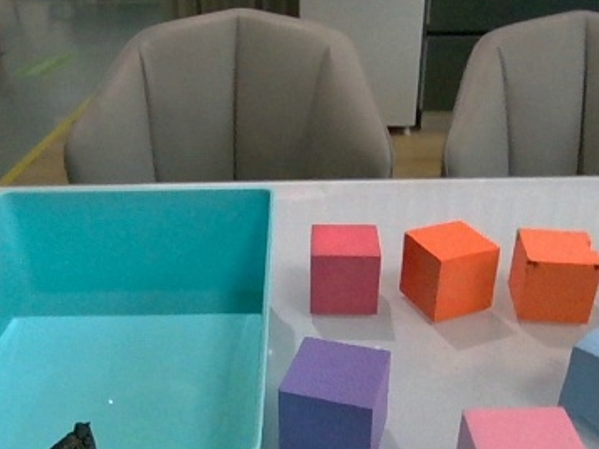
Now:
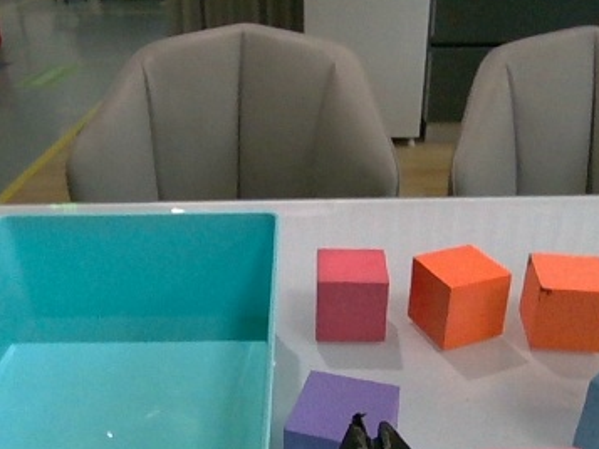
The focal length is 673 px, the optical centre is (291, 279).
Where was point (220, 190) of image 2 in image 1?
[217, 172]
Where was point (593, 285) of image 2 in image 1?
[579, 258]
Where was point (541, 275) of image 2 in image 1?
[528, 249]
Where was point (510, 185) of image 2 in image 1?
[502, 166]
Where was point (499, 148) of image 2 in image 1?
[491, 131]
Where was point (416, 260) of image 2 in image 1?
[408, 235]
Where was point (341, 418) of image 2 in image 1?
[333, 379]
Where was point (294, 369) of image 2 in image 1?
[288, 339]
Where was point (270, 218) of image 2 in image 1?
[266, 194]
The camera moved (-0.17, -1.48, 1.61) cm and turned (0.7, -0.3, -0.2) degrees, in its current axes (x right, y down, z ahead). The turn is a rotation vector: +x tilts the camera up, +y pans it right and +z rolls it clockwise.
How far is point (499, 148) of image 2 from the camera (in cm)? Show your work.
In image 1: (491, 131)
Lens distortion: small
With the camera's turn undone = (491, 131) rotated by (-0.7, 0.3, 0.2) degrees = (495, 140)
Parallax in y = 140 - 148 = -8 px, too small to triangulate
Estimated depth ≈ 97.4 cm
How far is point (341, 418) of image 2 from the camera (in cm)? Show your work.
In image 1: (333, 379)
Lens distortion: small
With the camera's turn undone = (333, 379) rotated by (-0.7, 0.3, 0.2) degrees = (336, 388)
Parallax in y = 388 - 418 = -30 px
Pixels from centre = 388 - 279 = 109 px
Depth = (focal length × move down - pixels from centre × move ahead) / parallax = (673 × (-1.48) - 109 × 1.61) / (-30) = (-996.04 - 175.49) / (-30) = -1171.53 / (-30) = 39.1 cm
